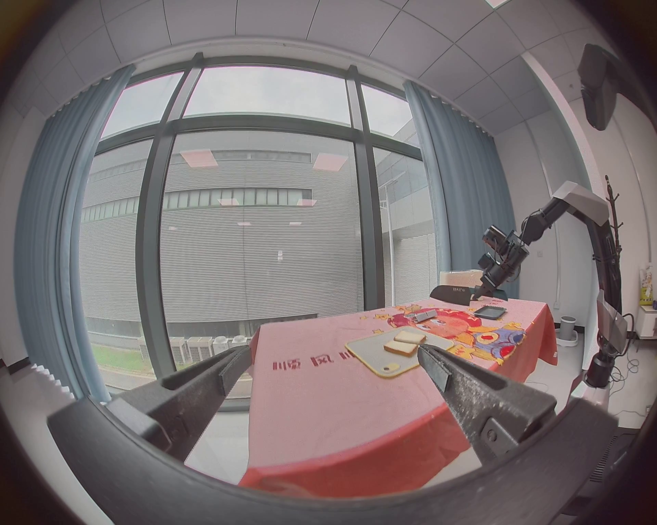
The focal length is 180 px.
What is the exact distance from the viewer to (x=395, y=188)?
1.367 meters

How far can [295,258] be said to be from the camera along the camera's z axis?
114.2 cm

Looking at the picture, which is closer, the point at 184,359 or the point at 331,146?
the point at 184,359

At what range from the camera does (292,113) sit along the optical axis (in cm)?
113.6

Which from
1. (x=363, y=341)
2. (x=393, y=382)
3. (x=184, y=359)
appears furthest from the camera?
(x=184, y=359)

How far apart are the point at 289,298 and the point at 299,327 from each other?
518mm

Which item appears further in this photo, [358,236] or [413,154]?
[413,154]

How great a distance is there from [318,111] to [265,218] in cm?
103.3

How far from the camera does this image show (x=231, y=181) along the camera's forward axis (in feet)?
3.321

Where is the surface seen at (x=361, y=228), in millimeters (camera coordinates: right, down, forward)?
(247, -243, 1265)

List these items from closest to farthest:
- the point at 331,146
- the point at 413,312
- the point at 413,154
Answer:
the point at 413,312
the point at 331,146
the point at 413,154

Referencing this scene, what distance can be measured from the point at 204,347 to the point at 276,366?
96.0cm

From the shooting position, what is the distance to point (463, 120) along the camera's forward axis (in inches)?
56.19

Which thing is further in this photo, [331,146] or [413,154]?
[413,154]

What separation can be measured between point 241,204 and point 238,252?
305 millimetres

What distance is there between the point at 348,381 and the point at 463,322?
49.5 centimetres

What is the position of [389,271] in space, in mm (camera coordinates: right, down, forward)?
(477, 74, 1330)

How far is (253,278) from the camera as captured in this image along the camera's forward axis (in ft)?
3.481

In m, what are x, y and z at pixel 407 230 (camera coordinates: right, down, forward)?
(0.668, -0.263, 1.401)

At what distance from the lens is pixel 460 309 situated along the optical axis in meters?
0.668

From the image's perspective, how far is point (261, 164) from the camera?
107.1 centimetres

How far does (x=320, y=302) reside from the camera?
46.79 inches

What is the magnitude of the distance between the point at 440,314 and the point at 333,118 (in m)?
1.597
